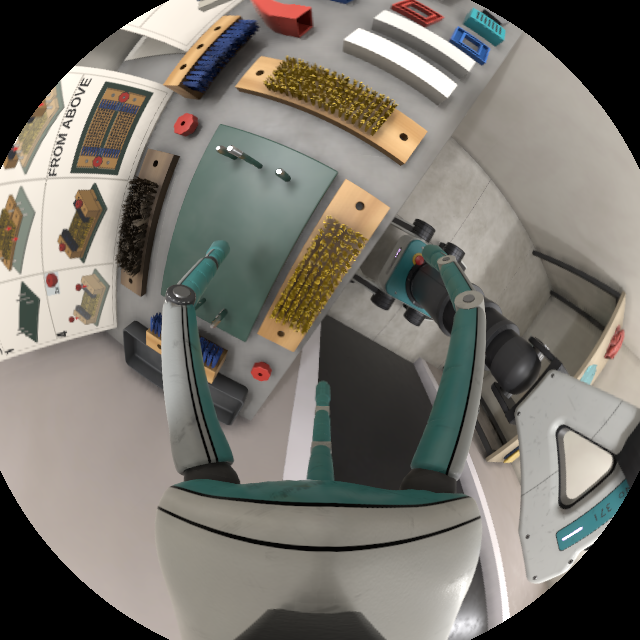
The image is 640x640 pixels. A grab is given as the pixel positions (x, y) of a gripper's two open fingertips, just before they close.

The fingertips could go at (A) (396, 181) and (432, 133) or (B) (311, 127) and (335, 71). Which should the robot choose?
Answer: B

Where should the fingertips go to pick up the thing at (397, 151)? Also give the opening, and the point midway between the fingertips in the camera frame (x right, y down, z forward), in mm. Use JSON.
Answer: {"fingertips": [[327, 135], [369, 87]], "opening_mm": 83, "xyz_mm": [30, -216, 141]}

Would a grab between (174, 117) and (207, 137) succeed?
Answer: Yes

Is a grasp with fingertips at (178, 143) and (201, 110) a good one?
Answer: Yes

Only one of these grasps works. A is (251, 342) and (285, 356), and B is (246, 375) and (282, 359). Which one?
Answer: B

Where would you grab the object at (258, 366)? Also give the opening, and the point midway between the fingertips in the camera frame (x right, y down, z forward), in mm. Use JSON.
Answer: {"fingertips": [[247, 361], [277, 373]], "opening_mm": 49, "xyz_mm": [-86, 71, 306]}

